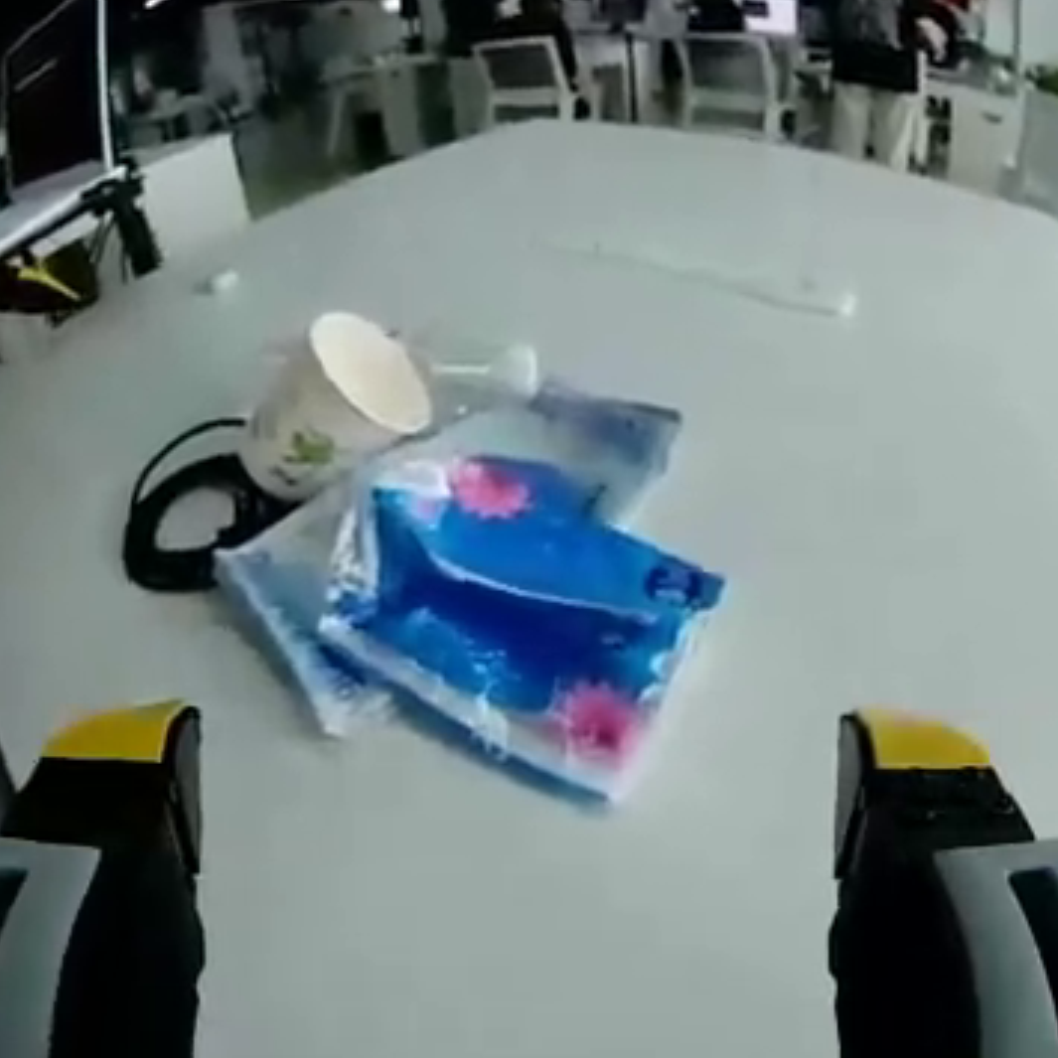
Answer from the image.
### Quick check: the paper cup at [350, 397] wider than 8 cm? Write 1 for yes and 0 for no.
0

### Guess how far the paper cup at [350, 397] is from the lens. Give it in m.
About 0.265 m.

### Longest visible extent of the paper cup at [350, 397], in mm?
It's about 96 mm long.

